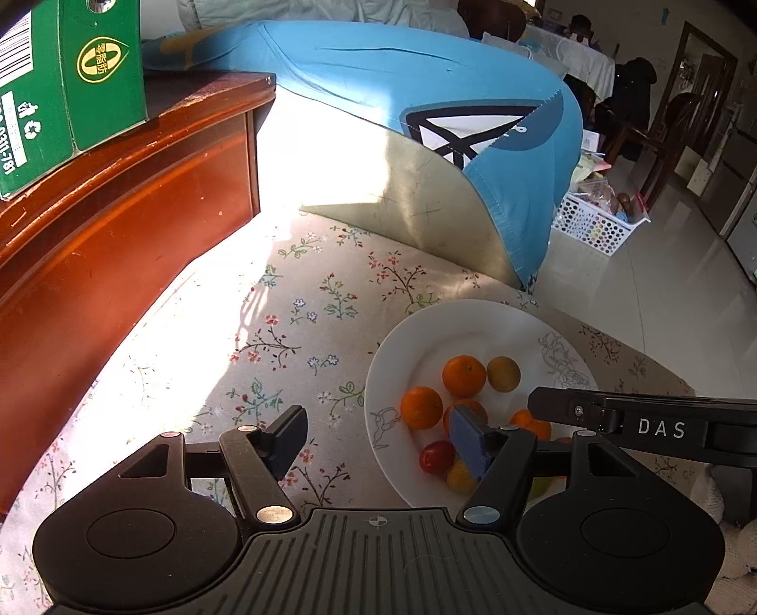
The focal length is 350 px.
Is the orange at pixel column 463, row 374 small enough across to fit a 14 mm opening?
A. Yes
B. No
B
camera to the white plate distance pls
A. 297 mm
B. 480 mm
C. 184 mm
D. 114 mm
A
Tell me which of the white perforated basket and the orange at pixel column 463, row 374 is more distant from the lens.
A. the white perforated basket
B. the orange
A
